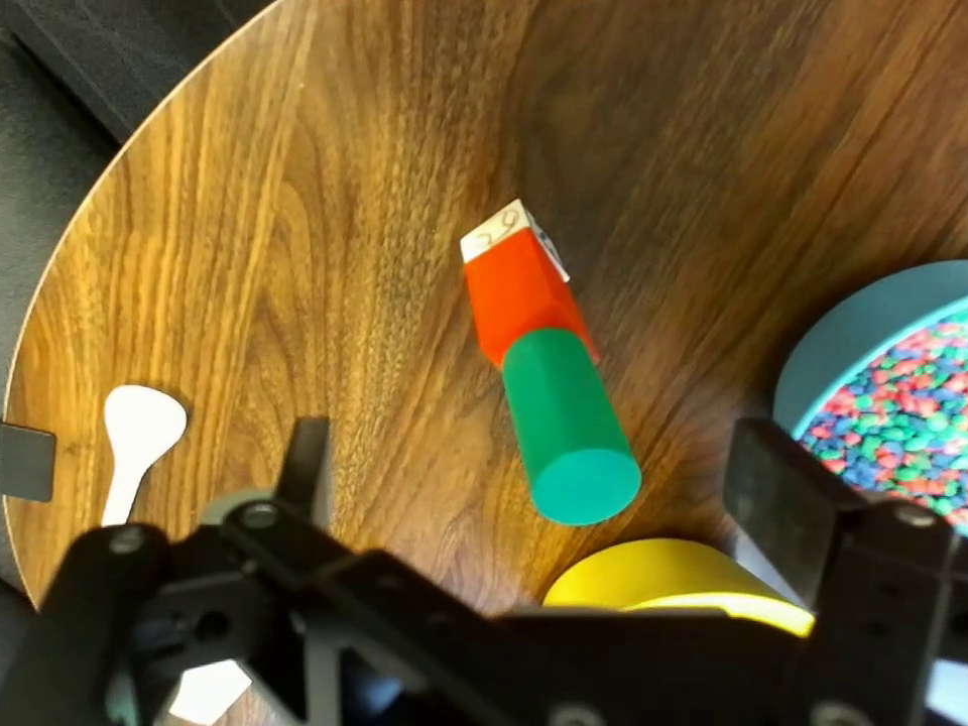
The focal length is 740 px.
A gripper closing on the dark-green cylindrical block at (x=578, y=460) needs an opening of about 2.7 centimetres.
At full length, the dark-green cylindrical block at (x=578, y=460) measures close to 6.1 centimetres.
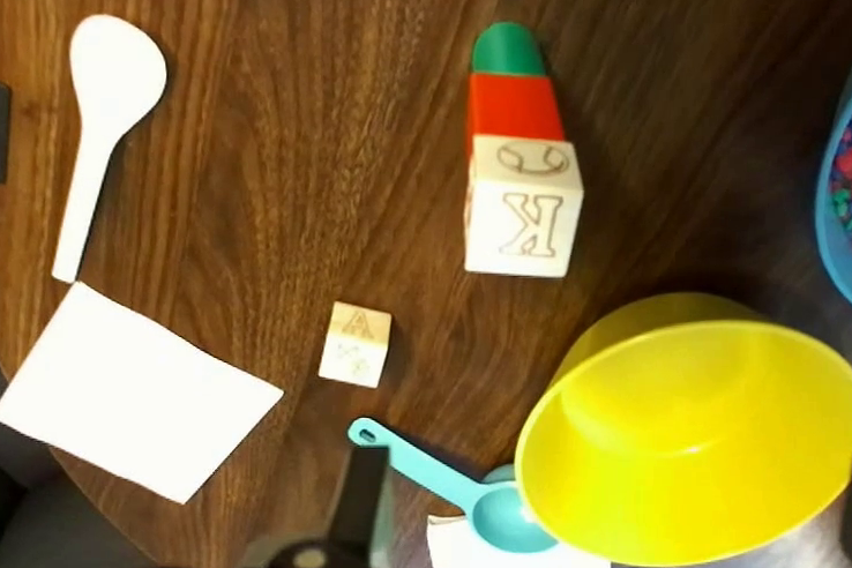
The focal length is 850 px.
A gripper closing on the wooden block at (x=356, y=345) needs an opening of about 3.3 centimetres.
